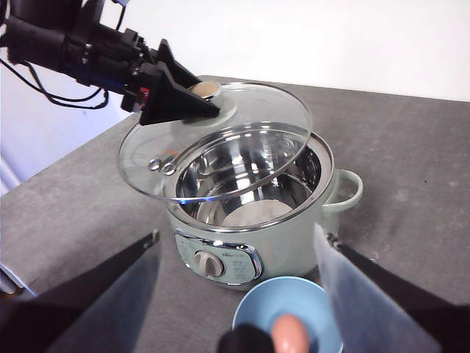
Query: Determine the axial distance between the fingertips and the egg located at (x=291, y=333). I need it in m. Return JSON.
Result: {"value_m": 0.161}
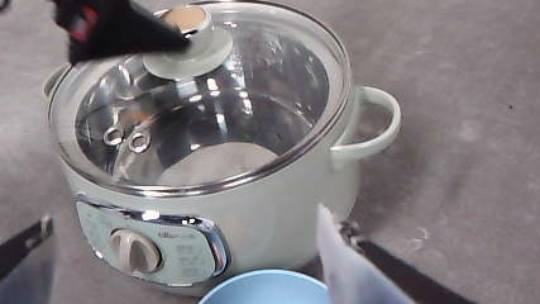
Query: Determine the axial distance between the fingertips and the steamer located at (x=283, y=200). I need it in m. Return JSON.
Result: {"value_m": 0.223}
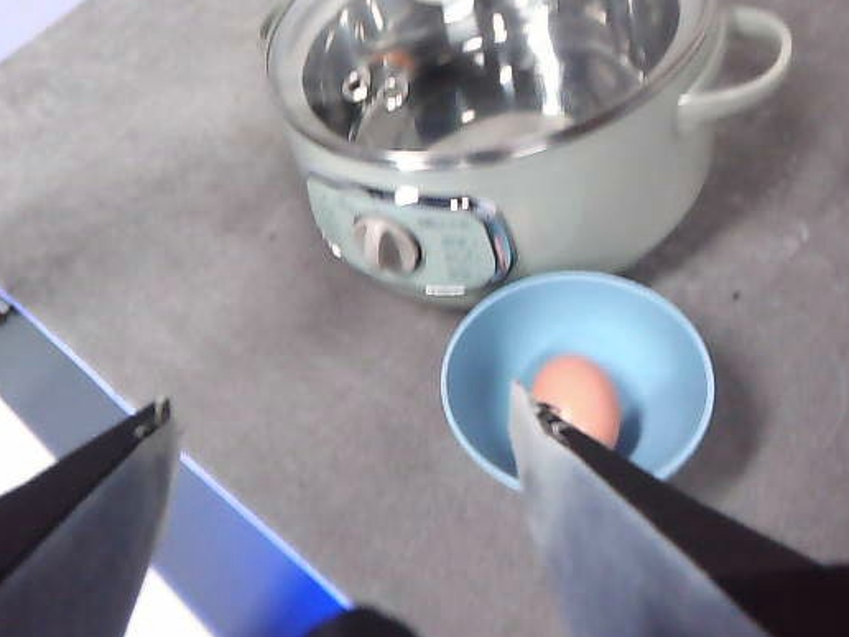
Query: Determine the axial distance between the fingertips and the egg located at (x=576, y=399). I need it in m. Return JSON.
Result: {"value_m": 0.193}
